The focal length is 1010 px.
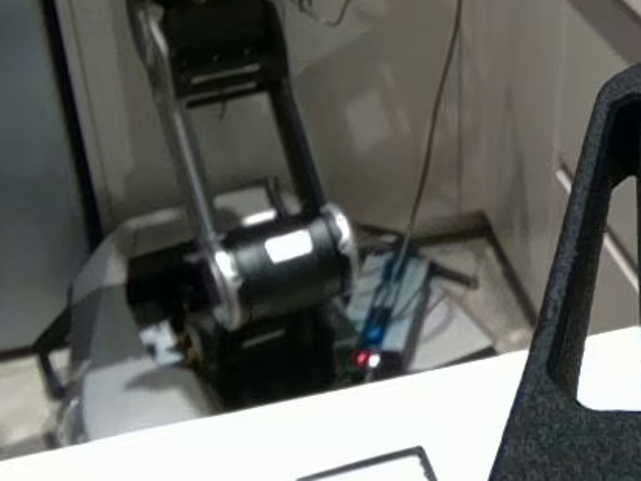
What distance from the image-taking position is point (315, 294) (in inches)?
53.04

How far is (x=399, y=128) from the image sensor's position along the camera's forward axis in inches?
74.42

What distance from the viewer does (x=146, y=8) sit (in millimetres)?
1350

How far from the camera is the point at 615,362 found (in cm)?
61.4

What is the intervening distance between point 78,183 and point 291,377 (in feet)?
1.927

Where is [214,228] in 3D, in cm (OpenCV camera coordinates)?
(-12.4, -1.6, 137.5)

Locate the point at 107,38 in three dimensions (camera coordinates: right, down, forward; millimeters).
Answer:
(-328, -329, 1755)

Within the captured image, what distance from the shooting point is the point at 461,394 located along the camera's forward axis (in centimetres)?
58.6

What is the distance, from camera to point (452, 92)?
73.09 inches

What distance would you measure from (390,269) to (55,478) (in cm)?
104.4

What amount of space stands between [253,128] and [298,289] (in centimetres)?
51.3

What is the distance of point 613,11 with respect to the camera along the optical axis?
122.1 cm

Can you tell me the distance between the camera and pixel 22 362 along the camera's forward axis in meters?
1.966

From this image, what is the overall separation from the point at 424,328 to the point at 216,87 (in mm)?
505

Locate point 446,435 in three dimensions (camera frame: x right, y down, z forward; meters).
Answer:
(0.070, 0.106, 0.563)

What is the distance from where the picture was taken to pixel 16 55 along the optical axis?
170.5cm
